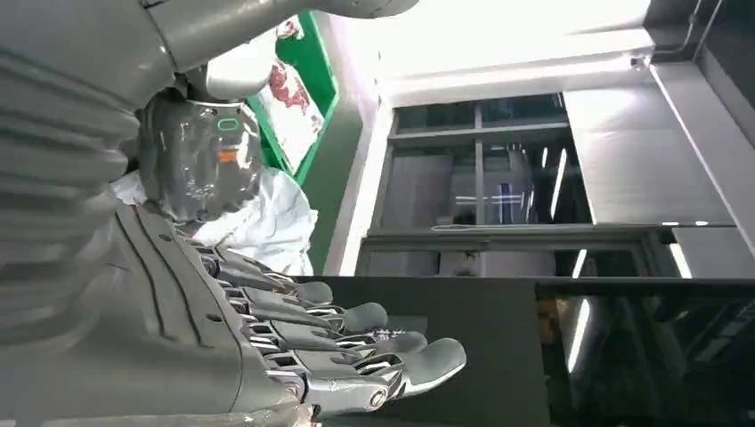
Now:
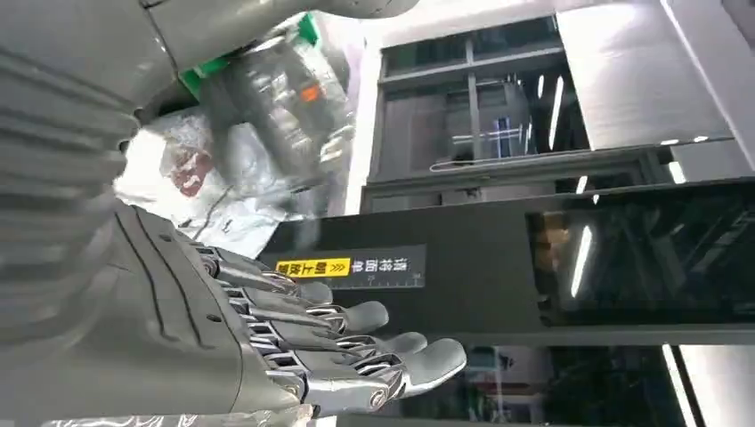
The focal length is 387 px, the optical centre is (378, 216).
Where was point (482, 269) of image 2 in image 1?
[487, 350]
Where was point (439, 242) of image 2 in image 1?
[443, 314]
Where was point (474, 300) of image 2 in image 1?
[477, 384]
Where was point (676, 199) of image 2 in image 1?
[700, 294]
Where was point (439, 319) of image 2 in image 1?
[437, 403]
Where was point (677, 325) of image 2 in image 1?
out of view
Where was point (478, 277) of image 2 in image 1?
[483, 359]
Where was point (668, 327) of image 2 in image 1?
out of view
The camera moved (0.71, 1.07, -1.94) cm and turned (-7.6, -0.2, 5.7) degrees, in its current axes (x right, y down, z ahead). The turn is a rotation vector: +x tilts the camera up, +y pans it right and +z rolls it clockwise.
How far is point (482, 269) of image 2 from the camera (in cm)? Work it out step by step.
Match in image 1: (487, 350)
Lens distortion: small
Without the rotation = (487, 350) rotated by (7.6, 0.2, -5.7) degrees = (495, 284)
Parallax in y = 284 - 269 = 15 px
Pixels from centre = 284 - 216 = 68 px
Depth = (focal length × move down - pixels from centre × move ahead) / parallax = (387 × 1.07 - 68 × (-1.94)) / 15 = (414.09 - (-131.92)) / 15 = 546.01 / 15 = 36.4 cm
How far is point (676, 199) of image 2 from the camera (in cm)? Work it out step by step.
Match in image 1: (700, 294)
Lens distortion: small
Without the rotation = (700, 294) rotated by (7.6, 0.2, -5.7) degrees = (702, 210)
Parallax in x = 702 - 676 = 26 px
Pixels from centre = 702 - 378 = 324 px
Depth = (focal length × move right - pixels from centre × move ahead) / parallax = (387 × 0.71 - 324 × (-1.94)) / 26 = (274.77 - (-628.56)) / 26 = 903.33 / 26 = 34.7 cm
